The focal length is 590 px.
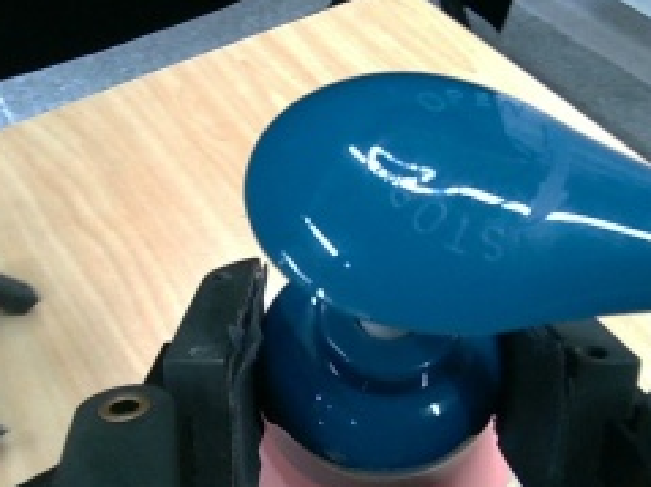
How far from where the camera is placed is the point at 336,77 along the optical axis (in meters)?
0.513

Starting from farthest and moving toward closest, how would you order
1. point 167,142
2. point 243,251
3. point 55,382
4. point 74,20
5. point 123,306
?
point 74,20, point 167,142, point 243,251, point 123,306, point 55,382

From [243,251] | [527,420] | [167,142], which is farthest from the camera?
[167,142]

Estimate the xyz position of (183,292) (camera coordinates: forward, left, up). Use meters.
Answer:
(0.377, 0.090, -0.031)

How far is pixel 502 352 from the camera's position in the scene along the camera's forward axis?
3.62 inches

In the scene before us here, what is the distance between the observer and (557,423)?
7.6cm

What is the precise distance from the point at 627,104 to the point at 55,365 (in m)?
1.480

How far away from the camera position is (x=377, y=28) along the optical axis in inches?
21.97

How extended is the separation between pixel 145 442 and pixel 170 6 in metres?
1.433

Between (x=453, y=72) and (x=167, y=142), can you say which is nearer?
(x=167, y=142)

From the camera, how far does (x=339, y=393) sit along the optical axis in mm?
84

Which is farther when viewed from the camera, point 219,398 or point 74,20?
point 74,20

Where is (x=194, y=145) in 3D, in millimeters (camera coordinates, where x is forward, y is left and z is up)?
(458, 100, 75)

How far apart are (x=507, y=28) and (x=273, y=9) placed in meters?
0.639

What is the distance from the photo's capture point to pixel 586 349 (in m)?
0.075

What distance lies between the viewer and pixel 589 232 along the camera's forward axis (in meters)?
0.058

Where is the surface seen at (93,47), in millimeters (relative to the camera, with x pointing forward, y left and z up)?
(1301, 504, 427)

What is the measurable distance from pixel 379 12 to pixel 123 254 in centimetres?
34.5

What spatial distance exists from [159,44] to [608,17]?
3.989 feet

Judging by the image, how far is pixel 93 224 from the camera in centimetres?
40.8

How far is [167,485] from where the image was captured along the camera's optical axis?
0.182 feet

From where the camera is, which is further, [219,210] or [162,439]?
[219,210]
